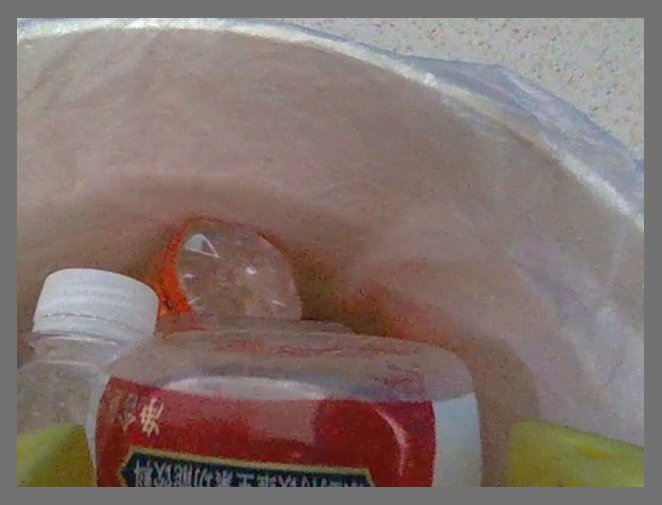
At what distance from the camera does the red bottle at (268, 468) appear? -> That's 0.087 meters.
